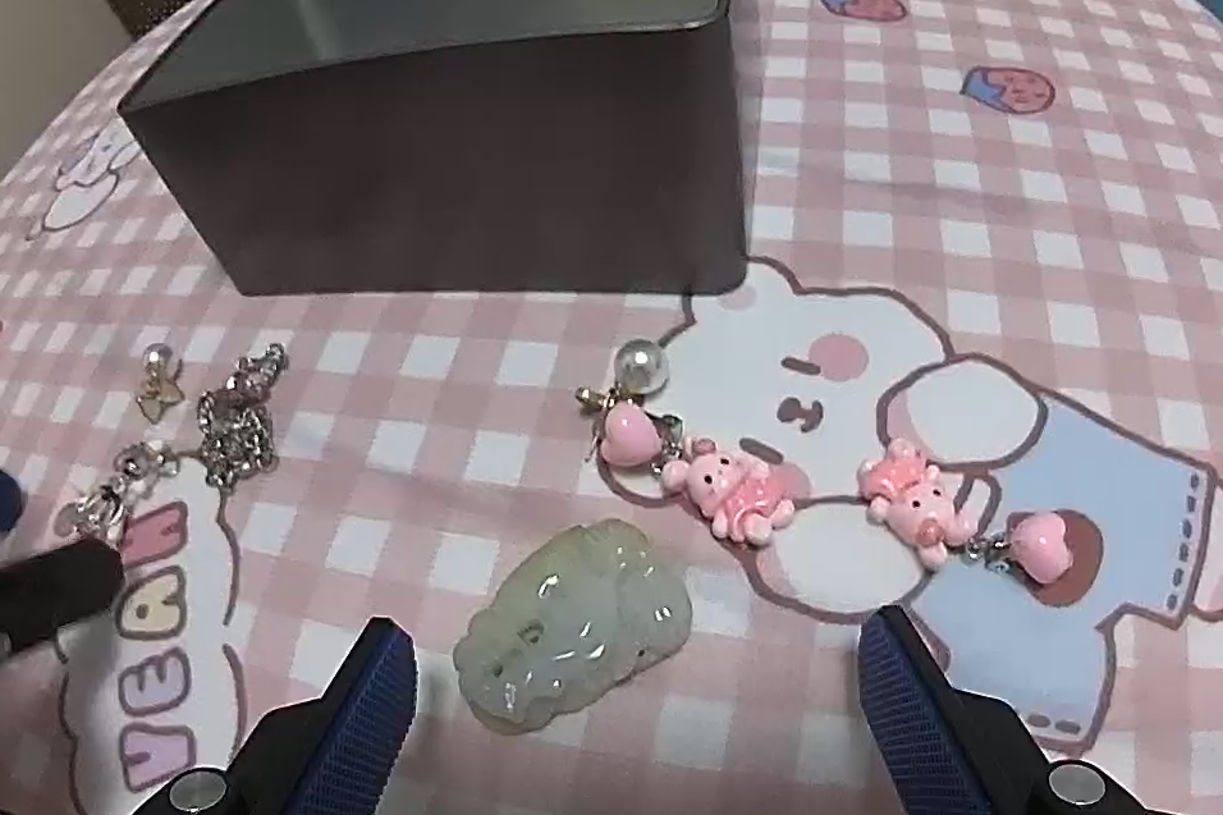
What's the range from the camera to the pearl, in cm?
=> Approximately 15.9 cm
I want to know how far the pale green jade pendant is from the camera. (in cm)
=> Approximately 14.0 cm
What's your best estimate of how long the pale green jade pendant is, in cm?
=> Approximately 4.6 cm
Ranking the pink checked cloth and the grey metal box by distance from the camera, which comes out farther?
=> The pink checked cloth
